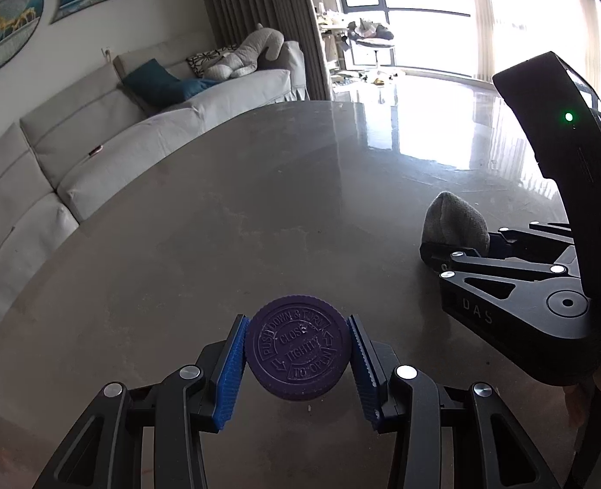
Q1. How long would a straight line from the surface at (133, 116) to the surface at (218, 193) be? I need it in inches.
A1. Looks like 59.1 in.

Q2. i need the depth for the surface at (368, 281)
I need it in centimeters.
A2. About 18.3 cm.

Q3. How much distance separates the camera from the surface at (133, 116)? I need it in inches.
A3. The surface at (133, 116) sits about 49.3 in away.

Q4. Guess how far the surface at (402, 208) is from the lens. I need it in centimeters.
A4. Close to 23.3 cm.

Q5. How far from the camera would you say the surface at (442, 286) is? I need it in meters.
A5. It's roughly 0.111 m from the lens.

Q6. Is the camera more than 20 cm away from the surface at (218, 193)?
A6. yep

